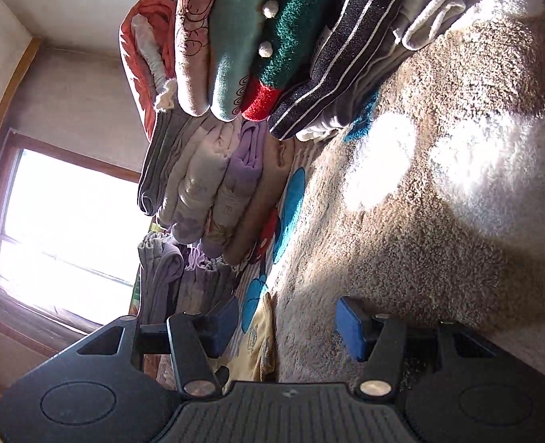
Depth estimate for the spot at [284, 309], please. I need it in inches. A rough figure will do. Tell me briefly.
Looks like 9 in.
What's the depth to the spot at [424, 162]? I need it in inches. A rough figure will do. Tell me briefly.
5 in from the camera.
depth from camera for the spot at [126, 310]
I need it in inches. A rough figure will do. Tell me briefly.
69 in, roughly.
What's the distance from my viewpoint to the spot at [148, 164]? I need it in inches. A rough figure will do. Tell me briefly.
It's 18 in away.
From the spot at [424, 162], how far is the spot at [280, 354]? I need it in inches. A rough figure will do. Tell me briefly.
~7 in
